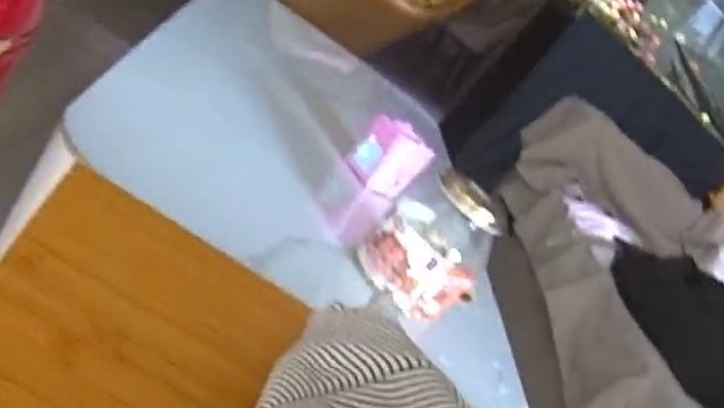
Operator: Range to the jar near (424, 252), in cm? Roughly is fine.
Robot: 79
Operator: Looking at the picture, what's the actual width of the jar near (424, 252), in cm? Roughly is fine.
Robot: 15
